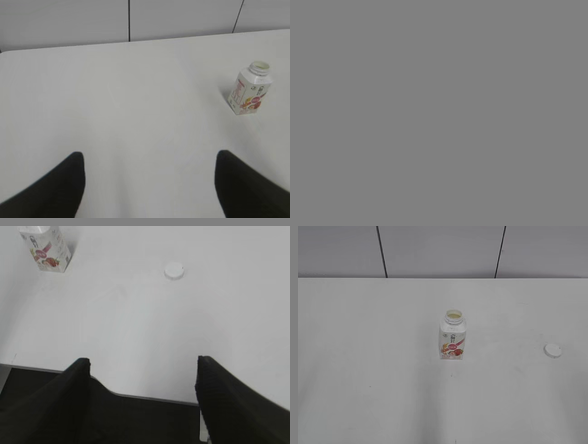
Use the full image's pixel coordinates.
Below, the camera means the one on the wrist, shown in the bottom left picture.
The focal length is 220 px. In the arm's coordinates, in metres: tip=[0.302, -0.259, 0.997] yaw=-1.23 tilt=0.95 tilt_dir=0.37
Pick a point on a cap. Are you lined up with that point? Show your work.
Cap: pixel (174, 271)
Going straight down, the gripper lands at: (146, 425)
Gap right in the picture ~ 0.060 m
Gap up in the picture ~ 0.278 m
Picture right, in the arm's axes = (cos(yaw), sin(yaw)) = (cos(-1.23), sin(-1.23)) = (0.334, -0.942)
Picture up, in the arm's axes = (-sin(yaw), cos(yaw)) = (0.942, 0.334)
Move = gap right * picture right + gap up * picture up = 0.060 * (0.334, -0.942) + 0.278 * (0.942, 0.334) = (0.282, 0.036) m
Target = tip + move = (0.302, -0.259) + (0.282, 0.036) = (0.584, -0.223) m
Length of the move = sqrt(0.282**2 + 0.036**2) = 0.284 m
Lined up (within 0.02 m)? 0.284 >= 0.02, so no
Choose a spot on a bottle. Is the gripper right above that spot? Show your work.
Bottle: pixel (45, 245)
Going straight down, the gripper lands at: (146, 425)
Gap right in the picture ~ -0.178 m
Gap up in the picture ~ 0.296 m
Picture right, in the arm's axes = (cos(yaw), sin(yaw)) = (cos(-1.23), sin(-1.23)) = (0.334, -0.942)
Picture up, in the arm's axes = (-sin(yaw), cos(yaw)) = (0.942, 0.334)
Move = gap right * picture right + gap up * picture up = -0.178 * (0.334, -0.942) + 0.296 * (0.942, 0.334) = (0.219, 0.267) m
Target = tip + move = (0.302, -0.259) + (0.219, 0.267) = (0.521, 0.008) m
Length of the move = sqrt(0.219**2 + 0.267**2) = 0.345 m
Lined up (within 0.02 m)? 0.345 >= 0.02, so no
